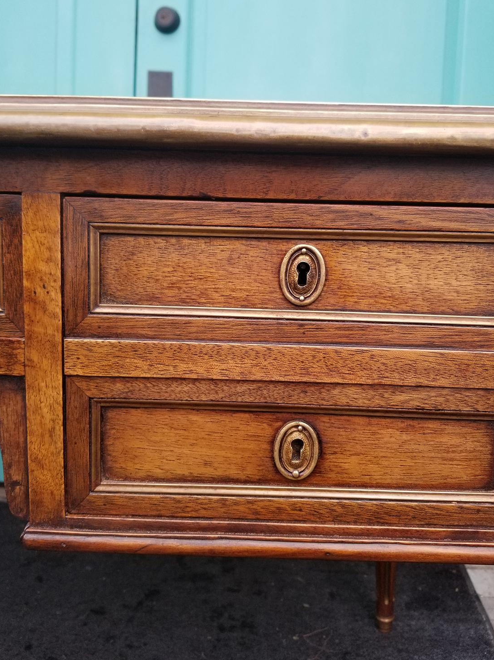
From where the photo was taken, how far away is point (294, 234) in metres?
0.44

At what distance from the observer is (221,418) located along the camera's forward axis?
1.53 ft

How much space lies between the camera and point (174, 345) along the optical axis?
1.47 ft

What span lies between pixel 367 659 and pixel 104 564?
1.68 ft

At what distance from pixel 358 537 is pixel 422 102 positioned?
2.81 feet

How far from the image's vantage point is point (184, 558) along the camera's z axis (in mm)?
1012

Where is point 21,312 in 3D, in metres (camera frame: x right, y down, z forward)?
(-0.21, -0.02, 0.46)

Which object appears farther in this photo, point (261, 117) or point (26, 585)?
point (26, 585)

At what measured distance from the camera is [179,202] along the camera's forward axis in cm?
44

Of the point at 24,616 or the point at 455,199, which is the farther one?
the point at 24,616

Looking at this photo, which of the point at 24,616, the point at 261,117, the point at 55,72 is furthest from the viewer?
the point at 55,72

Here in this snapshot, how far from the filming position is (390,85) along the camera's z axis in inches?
38.0

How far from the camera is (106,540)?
0.47 m

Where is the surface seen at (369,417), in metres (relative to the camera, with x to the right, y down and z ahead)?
(0.11, 0.08, 0.46)

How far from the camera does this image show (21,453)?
0.48m

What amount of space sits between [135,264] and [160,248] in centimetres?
3

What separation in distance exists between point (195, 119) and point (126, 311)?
175 mm

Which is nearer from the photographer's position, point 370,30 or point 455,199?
point 455,199

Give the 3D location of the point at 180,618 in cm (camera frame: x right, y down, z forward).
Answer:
(-11, 48, 83)

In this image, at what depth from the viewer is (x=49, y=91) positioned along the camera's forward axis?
1013 millimetres

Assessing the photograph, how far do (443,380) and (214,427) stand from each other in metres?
0.21

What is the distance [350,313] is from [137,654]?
64 cm

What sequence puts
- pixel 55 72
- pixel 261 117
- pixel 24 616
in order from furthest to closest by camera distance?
pixel 55 72 → pixel 24 616 → pixel 261 117
